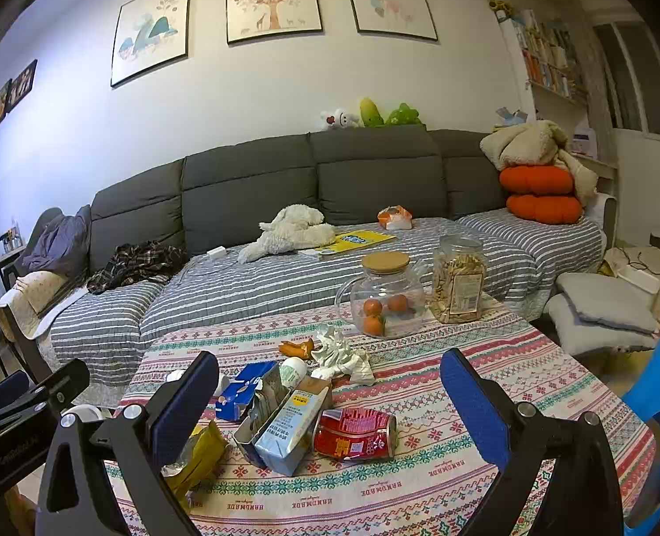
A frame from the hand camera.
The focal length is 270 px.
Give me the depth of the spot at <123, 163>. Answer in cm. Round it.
105 centimetres
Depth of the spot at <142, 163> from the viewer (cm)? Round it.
107 centimetres
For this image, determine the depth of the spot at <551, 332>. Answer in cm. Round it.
62 centimetres
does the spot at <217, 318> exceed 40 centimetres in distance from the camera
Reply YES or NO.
YES
